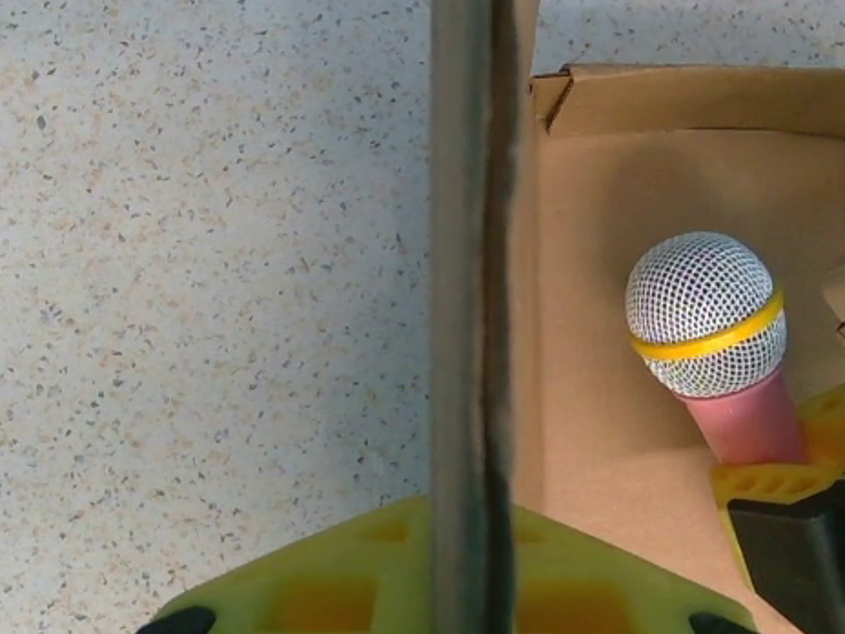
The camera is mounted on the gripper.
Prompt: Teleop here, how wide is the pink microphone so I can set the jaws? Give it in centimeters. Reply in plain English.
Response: Side to side, the width of the pink microphone is about 4.4cm.

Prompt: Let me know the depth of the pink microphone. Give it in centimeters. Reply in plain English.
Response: Seen from the camera, the pink microphone lies at a depth of 22.2cm.

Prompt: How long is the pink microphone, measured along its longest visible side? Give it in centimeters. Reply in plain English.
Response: In real life, the pink microphone is about 8.0cm long.

